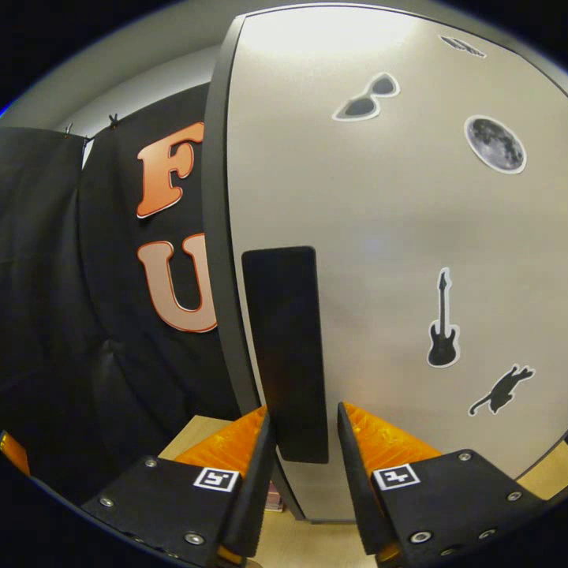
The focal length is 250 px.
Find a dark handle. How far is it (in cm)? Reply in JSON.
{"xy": [285, 348], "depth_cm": 11.2}
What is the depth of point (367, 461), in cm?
7.7
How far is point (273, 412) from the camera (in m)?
0.122
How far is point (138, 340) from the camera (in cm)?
55.6
